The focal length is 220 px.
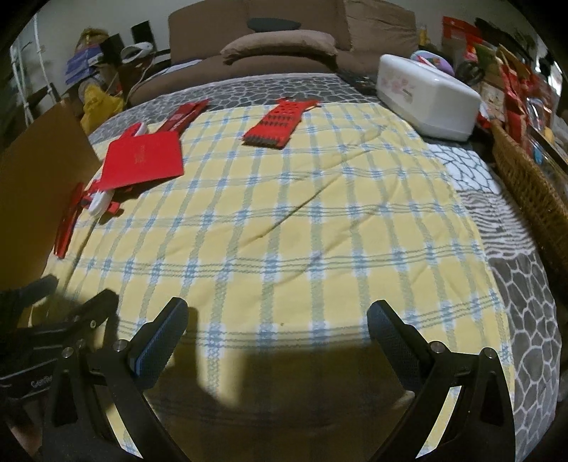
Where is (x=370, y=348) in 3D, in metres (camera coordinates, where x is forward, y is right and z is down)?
(0.103, 0.051, 0.063)

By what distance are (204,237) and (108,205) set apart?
0.422ft

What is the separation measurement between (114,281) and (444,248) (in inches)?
10.31

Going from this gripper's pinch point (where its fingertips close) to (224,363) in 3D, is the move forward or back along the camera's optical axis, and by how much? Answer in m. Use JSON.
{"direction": "back", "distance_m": 0.025}

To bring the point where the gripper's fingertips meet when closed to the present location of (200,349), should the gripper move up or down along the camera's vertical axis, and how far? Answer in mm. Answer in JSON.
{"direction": "down", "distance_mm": 29}

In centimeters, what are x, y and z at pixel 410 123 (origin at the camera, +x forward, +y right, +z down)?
(25.0, 19.4, -16.5)

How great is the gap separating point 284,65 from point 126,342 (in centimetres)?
104.0

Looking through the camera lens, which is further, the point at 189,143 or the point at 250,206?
the point at 189,143

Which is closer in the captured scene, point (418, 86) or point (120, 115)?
point (418, 86)

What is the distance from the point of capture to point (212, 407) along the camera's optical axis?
8.8 cm

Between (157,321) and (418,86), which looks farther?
(418,86)

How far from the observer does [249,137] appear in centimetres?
22.9

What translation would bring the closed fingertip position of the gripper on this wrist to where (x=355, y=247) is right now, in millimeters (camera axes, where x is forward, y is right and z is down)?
(13, 51, -29)

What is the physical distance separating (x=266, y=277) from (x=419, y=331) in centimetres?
10.3

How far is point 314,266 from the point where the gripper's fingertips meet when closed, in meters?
0.03

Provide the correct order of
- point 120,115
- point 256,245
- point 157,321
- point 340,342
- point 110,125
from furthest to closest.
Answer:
point 120,115 > point 110,125 > point 256,245 > point 340,342 > point 157,321

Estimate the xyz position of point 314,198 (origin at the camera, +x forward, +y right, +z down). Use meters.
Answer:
(0.172, 0.029, -0.030)

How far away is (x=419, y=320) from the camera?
10.8 cm

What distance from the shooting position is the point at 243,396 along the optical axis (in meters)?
0.09

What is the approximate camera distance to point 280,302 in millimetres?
124

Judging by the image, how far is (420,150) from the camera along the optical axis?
0.21 metres

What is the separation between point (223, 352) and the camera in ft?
0.35

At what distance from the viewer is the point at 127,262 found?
0.15 meters

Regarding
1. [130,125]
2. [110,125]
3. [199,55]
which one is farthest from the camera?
[199,55]

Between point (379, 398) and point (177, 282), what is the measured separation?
14.5cm

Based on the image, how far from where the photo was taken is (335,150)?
21.1 cm

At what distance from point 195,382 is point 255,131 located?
0.815 ft
